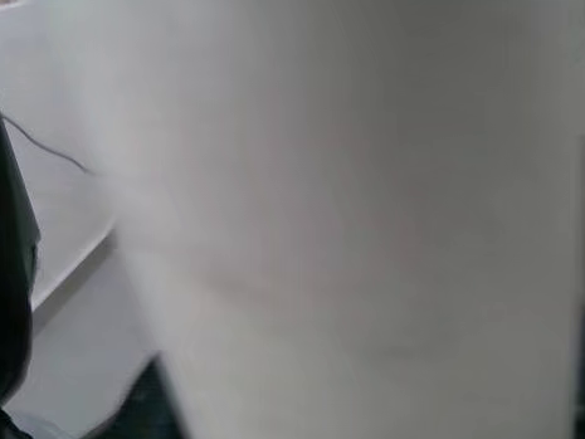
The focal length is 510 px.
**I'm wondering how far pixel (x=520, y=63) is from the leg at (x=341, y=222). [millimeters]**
25

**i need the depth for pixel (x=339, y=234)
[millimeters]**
56

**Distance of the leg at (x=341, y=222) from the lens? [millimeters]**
56

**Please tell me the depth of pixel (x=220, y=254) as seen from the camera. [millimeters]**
63

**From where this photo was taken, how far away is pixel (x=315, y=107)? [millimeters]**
52

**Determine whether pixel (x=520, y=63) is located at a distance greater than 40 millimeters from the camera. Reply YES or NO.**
YES

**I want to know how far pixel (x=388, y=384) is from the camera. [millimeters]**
62

